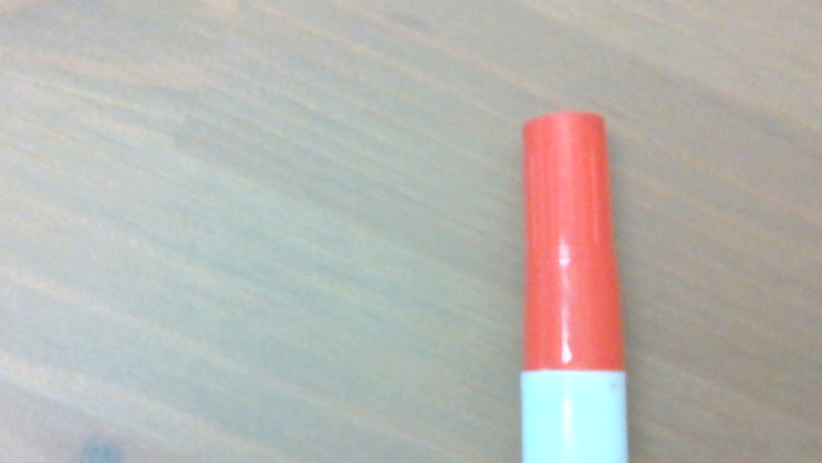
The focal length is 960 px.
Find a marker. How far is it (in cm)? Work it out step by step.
Pixel: (573, 372)
Edge pixels: (523, 405), (625, 403)
Size in pixels = sqrt((625 - 523)^2 + (405 - 403)^2) = 102 px
Actual size ≈ 1.5 cm
Depth = focal length * actual size / size in pixels = 960 * 1.5 / 102 = 14.1 cm
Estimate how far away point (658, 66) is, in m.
0.16
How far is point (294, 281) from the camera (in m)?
0.16
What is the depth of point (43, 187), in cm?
15.7
